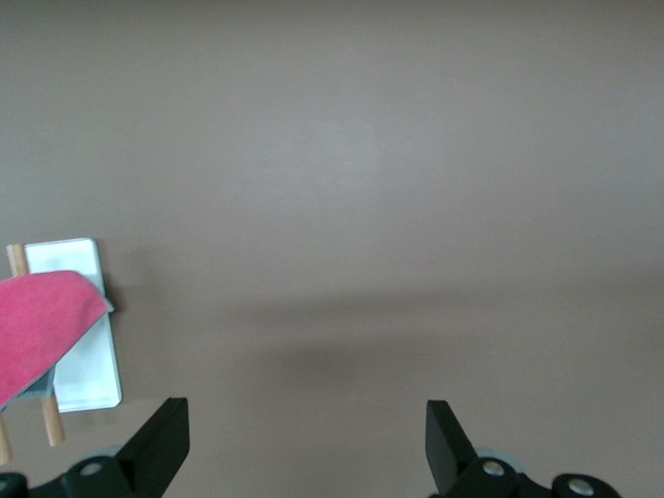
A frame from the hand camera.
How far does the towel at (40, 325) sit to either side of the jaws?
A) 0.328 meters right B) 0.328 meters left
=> B)
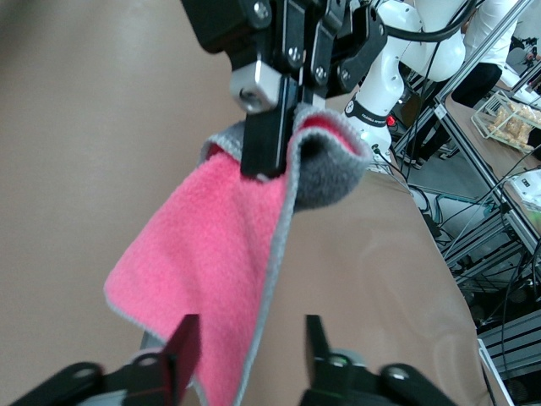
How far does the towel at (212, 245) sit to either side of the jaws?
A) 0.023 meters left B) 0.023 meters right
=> A)
